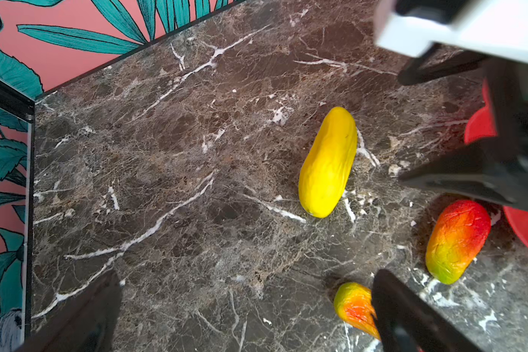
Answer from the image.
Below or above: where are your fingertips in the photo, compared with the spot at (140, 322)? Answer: above
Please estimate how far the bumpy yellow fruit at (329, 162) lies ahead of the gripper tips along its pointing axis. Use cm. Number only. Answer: 17.3
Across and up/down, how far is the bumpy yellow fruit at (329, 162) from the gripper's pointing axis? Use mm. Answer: right by 89, down by 57
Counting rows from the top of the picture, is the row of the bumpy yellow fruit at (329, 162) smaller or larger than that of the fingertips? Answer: smaller
